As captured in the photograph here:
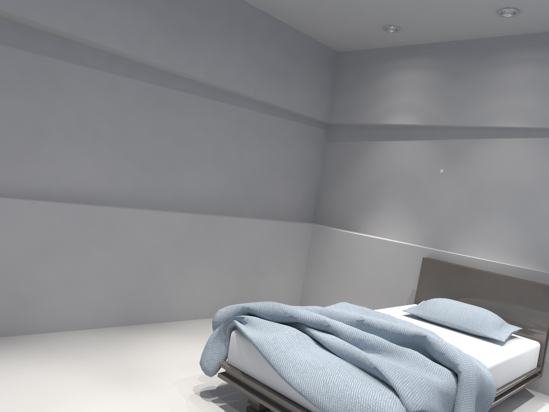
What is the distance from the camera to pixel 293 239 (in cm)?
476

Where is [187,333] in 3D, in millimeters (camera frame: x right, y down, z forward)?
(-673, 993, 3693)

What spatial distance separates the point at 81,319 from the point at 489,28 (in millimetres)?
3867

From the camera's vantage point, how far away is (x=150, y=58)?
3473 millimetres

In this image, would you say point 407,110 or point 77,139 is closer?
point 77,139

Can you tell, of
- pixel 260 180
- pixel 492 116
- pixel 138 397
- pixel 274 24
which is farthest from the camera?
pixel 260 180

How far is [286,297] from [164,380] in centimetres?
213

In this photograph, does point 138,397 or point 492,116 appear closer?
point 138,397

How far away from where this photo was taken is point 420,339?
2.46m

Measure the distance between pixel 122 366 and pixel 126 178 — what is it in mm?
1399

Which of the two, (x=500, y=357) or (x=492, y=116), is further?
(x=492, y=116)

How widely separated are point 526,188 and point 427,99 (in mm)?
1182

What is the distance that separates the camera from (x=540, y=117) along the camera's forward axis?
3.71 m

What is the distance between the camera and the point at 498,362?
2.78m

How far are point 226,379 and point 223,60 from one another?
2.57m

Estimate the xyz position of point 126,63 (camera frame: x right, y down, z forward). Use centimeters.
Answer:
(-109, -105, 351)

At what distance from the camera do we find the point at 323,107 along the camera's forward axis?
5.00 meters

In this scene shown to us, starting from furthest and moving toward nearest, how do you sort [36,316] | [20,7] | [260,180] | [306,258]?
[306,258] > [260,180] > [36,316] > [20,7]

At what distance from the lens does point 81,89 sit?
3301 millimetres

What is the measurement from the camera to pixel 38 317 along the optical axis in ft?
10.5

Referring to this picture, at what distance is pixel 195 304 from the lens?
4.07 m

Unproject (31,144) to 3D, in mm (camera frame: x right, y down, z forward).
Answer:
(-1593, -403, 3123)

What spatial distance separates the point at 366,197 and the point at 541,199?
1590 mm
